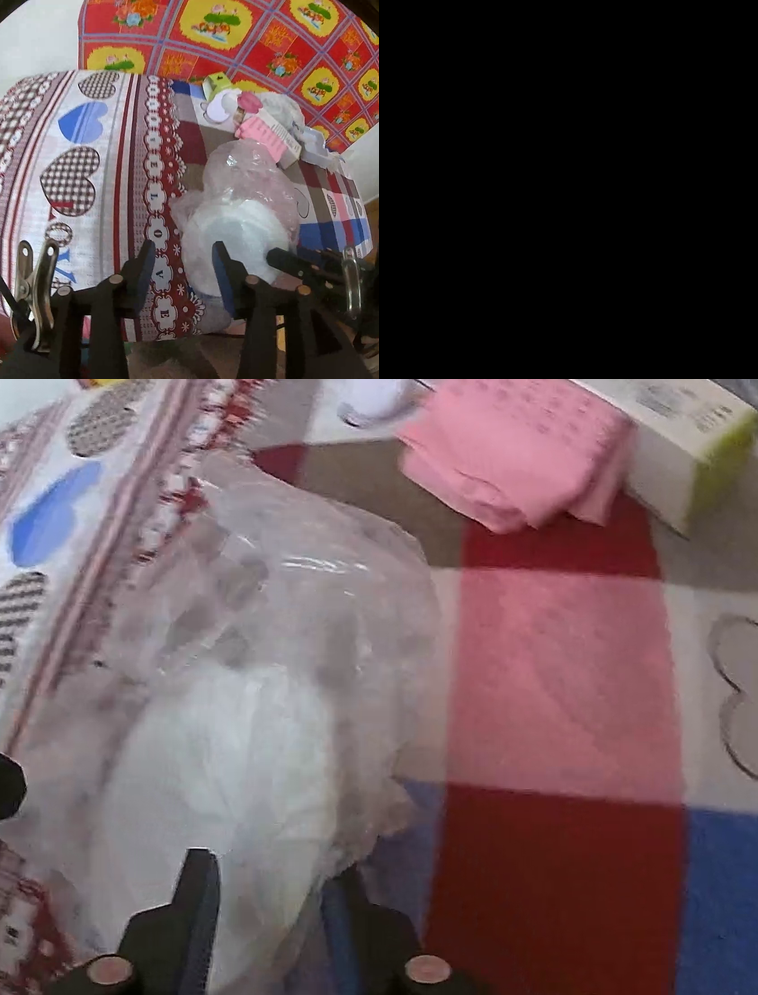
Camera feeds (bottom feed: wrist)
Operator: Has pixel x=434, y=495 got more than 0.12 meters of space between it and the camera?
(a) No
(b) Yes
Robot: b
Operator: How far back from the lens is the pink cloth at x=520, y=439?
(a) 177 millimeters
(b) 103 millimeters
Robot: a
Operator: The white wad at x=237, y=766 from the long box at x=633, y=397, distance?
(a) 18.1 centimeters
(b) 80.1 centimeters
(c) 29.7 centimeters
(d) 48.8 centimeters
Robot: a
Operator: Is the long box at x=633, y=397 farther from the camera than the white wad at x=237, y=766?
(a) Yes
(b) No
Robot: a
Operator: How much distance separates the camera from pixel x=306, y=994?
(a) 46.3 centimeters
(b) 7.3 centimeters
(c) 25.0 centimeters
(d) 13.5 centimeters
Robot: d
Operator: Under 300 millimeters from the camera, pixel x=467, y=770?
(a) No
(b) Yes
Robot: b
